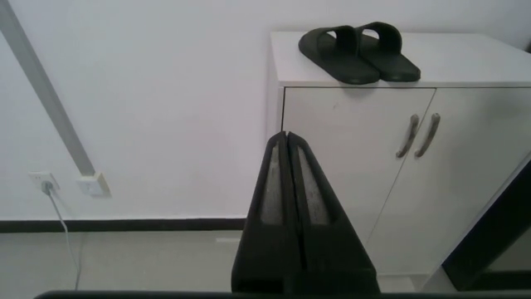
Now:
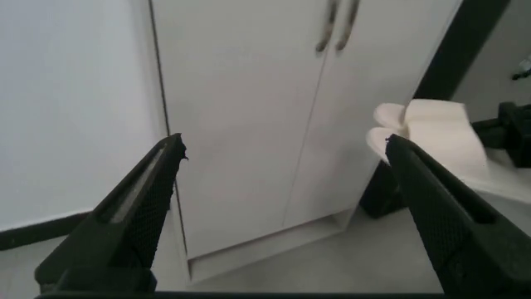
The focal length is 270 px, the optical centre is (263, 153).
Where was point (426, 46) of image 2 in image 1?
[516, 153]
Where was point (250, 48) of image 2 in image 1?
[345, 154]
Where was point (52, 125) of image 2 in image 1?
[205, 161]
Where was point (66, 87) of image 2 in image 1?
[219, 140]
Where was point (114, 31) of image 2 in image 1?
[255, 109]
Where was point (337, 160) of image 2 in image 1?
[411, 231]
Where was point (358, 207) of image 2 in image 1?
[439, 274]
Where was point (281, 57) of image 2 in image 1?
[367, 159]
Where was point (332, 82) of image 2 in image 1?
[410, 176]
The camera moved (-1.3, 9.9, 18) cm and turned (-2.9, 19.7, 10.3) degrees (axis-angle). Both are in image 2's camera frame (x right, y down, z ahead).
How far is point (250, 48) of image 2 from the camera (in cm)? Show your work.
In image 1: (345, 154)
Lens distortion: small
Corrected for the turn = (345, 154) rotated by (2.9, -19.7, -10.3) degrees = (248, 135)
Shift in y = 135 - 48 = 87 px
Pixels from centre = 135 - 153 = -18 px
Depth = (focal length * move down - pixels from centre * move ahead) / shift = (270 * 9.9 - (-18) * 18) / 87 = (2673 - (-324)) / 87 = 2997 / 87 = 34.4 cm
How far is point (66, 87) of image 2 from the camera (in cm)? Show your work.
In image 1: (219, 140)
Lens distortion: small
Corrected for the turn = (219, 140) rotated by (2.9, -19.7, -10.3) degrees = (111, 142)
Shift in y = 142 - 87 = 55 px
Pixels from centre = 142 - 153 = -11 px
Depth = (focal length * move down - pixels from centre * move ahead) / shift = (270 * 9.9 - (-11) * 18) / 55 = (2673 - (-198)) / 55 = 2871 / 55 = 52.2 cm
